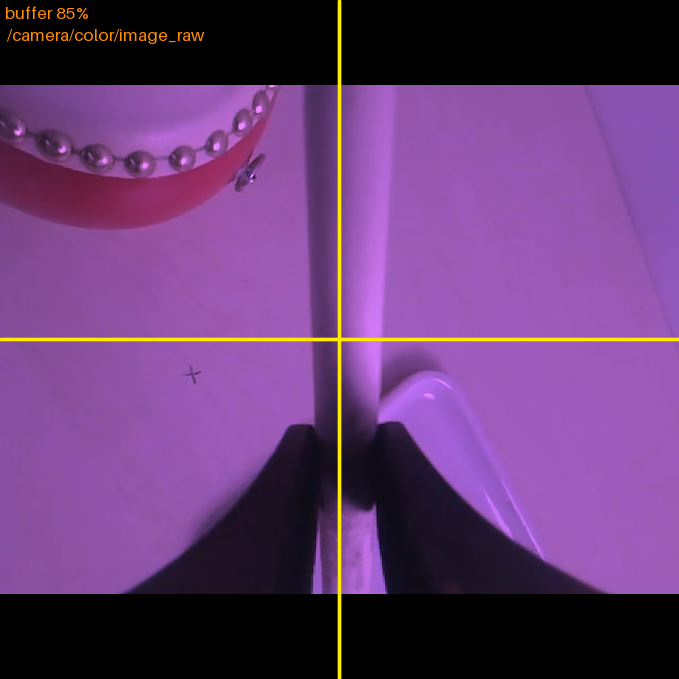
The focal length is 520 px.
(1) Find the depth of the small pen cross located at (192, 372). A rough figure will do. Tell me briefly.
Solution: Estimated at 11 inches.
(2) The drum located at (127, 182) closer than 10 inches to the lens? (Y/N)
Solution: Y
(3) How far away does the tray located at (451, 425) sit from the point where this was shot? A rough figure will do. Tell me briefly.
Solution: I'd estimate 14 inches.
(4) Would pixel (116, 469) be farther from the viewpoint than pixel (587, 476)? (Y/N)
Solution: N
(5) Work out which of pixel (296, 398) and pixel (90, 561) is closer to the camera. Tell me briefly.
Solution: Should be pixel (90, 561).
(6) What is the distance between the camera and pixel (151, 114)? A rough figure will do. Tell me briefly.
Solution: 6 inches.
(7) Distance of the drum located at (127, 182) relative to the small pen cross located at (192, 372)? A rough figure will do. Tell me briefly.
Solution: That's roughly 5 inches.
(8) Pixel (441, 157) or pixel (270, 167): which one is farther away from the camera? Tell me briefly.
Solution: Pixel (441, 157) is the more distant one.
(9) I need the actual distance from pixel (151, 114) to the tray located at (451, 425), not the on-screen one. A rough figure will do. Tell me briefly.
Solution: About 11 inches, straight-line.
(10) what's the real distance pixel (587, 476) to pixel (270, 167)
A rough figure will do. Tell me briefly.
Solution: My estimate is 14 inches.
